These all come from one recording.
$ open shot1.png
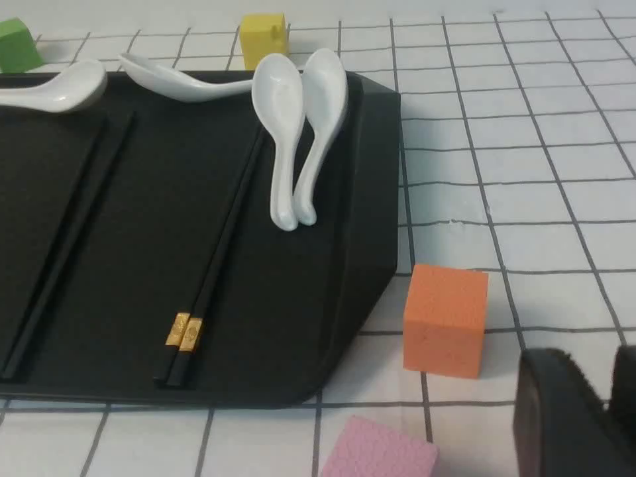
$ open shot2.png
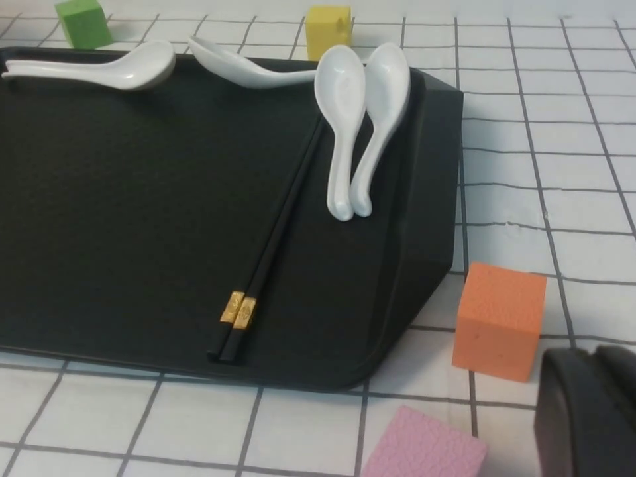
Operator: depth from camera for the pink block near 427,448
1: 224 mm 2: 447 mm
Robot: 1
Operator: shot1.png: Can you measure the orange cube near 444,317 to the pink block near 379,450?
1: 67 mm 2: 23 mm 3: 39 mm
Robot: 1
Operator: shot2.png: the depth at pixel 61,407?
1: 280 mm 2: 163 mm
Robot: 1
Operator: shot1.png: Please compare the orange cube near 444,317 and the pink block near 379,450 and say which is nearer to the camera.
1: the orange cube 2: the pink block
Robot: 2
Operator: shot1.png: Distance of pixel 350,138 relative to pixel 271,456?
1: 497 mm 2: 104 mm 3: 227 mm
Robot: 3
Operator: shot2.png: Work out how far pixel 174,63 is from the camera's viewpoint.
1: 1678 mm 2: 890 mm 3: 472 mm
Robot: 3
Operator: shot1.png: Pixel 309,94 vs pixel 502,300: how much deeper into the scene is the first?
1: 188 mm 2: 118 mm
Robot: 2
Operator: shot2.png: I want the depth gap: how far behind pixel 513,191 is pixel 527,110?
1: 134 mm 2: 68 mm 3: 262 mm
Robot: 2
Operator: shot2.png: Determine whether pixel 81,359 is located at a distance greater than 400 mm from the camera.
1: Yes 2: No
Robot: 2
